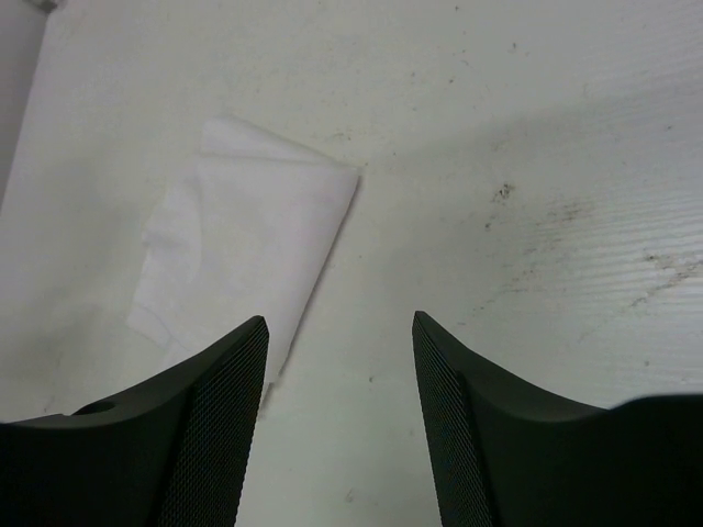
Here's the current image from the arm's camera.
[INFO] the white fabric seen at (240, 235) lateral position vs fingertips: 7 cm left
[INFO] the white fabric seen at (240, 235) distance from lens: 28 cm
